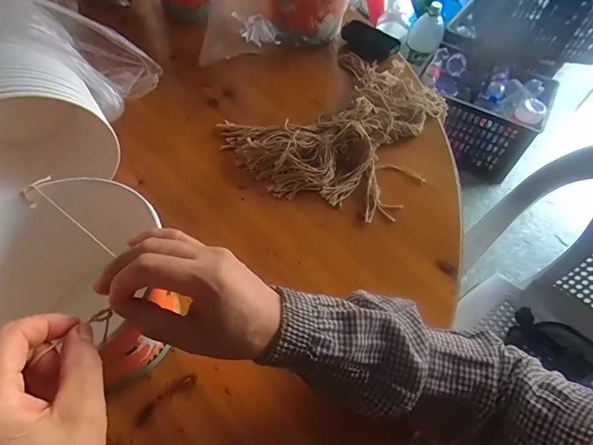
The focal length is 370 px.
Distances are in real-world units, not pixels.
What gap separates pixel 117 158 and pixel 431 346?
0.405 metres

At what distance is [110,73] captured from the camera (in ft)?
1.828

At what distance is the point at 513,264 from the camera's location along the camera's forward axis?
131.1cm

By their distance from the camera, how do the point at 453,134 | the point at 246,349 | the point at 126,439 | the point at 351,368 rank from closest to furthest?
the point at 246,349
the point at 351,368
the point at 126,439
the point at 453,134

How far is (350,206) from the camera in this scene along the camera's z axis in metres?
0.476

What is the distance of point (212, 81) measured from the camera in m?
0.600

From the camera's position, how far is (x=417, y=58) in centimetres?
172.2

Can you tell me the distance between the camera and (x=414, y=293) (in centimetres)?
41.9

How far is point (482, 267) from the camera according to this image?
4.214ft

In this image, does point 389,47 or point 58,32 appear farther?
point 389,47

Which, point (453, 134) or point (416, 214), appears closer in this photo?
point (416, 214)

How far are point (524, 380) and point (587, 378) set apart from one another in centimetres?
60.2

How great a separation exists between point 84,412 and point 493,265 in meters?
1.369

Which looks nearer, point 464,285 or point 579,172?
point 579,172

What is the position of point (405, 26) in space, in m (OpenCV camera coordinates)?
(0.485, -0.876, 1.637)

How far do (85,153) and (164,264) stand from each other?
310 mm

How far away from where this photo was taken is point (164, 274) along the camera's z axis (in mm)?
215

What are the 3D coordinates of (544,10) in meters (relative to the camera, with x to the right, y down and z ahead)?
(0.818, -0.701, 1.209)

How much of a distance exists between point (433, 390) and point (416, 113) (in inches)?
15.87

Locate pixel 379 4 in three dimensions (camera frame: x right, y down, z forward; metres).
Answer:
(0.387, -1.019, 1.712)

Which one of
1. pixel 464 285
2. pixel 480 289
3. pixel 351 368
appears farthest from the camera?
pixel 464 285

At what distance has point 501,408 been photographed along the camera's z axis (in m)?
0.292

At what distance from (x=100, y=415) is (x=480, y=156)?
158.9cm
